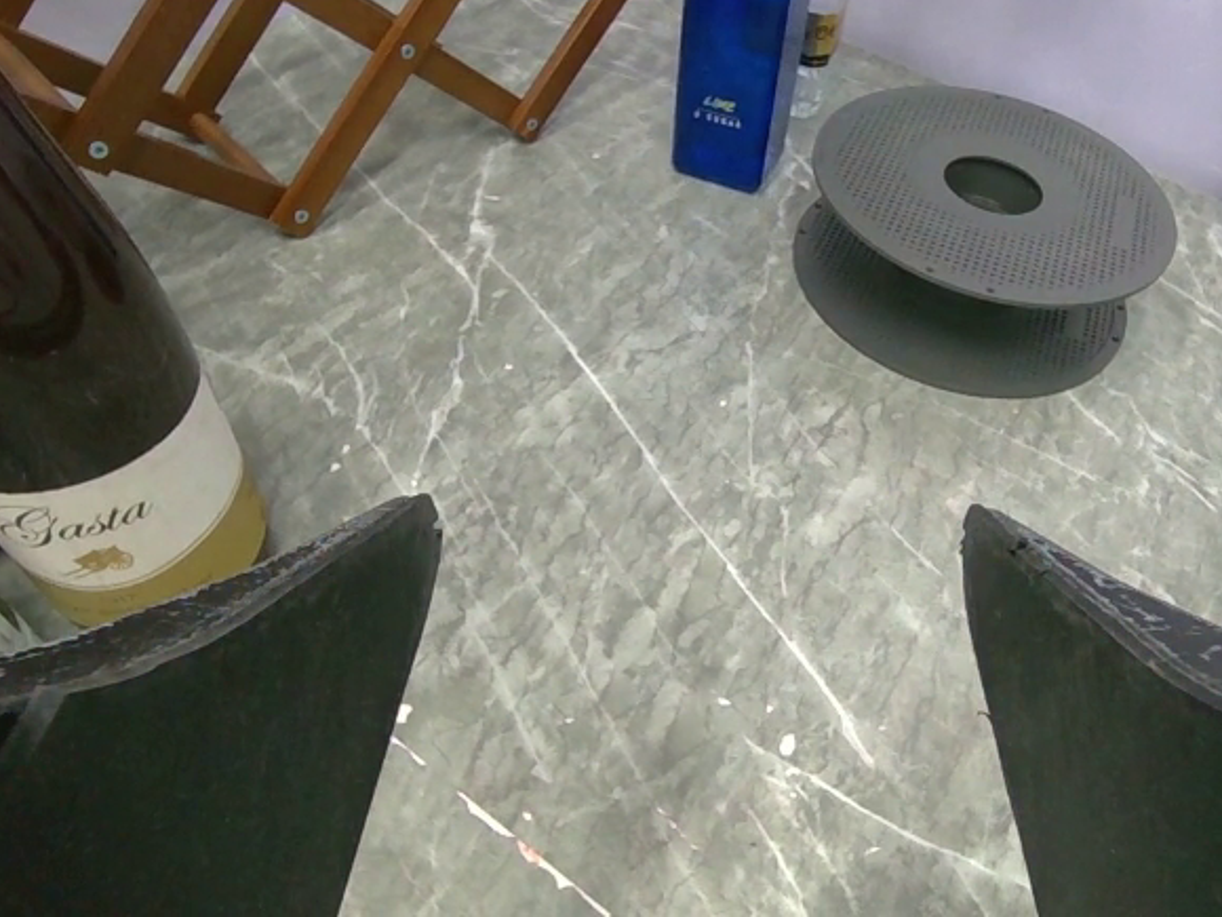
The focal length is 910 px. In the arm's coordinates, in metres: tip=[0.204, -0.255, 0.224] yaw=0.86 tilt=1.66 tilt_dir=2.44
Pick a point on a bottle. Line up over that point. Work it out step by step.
Bottle: at (20, 353)
Spot straight below the gripper: (643, 911)
Offset right in the image ≈ -0.174 m
Offset up in the image ≈ 0.081 m
Image right, in the arm's axes = (cos(yaw), sin(yaw)) = (cos(0.86), sin(0.86)) = (0.652, 0.758)
Image up, in the arm's axes = (-sin(yaw), cos(yaw)) = (-0.758, 0.652)
Move = offset right × image right + offset up × image up = -0.174 × (0.652, 0.758) + 0.081 × (-0.758, 0.652) = (-0.175, -0.079) m
New position = tip + move = (0.204, -0.255) + (-0.175, -0.079) = (0.029, -0.334) m
Distance to move = √((-0.175)² + (-0.079)²) = 0.192 m
Lined up before the move (within 0.02 m)? 0.192 ≥ 0.02, so no
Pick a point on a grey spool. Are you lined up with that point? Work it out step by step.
Grey spool: at (989, 230)
Spot straight below the gripper: (643, 911)
Offset right in the image ≈ 0.148 m
Offset up in the image ≈ 0.299 m
Image right, in the arm's axes = (cos(yaw), sin(yaw)) = (cos(0.86), sin(0.86)) = (0.652, 0.758)
Image up, in the arm's axes = (-sin(yaw), cos(yaw)) = (-0.758, 0.652)
Move = offset right × image right + offset up × image up = 0.148 × (0.652, 0.758) + 0.299 × (-0.758, 0.652) = (-0.130, 0.307) m
New position = tip + move = (0.204, -0.255) + (-0.130, 0.307) = (0.074, 0.052) m
Distance to move = √((-0.130)² + 0.307²) = 0.333 m
Lined up (within 0.02 m)? 0.333 ≥ 0.02, so no
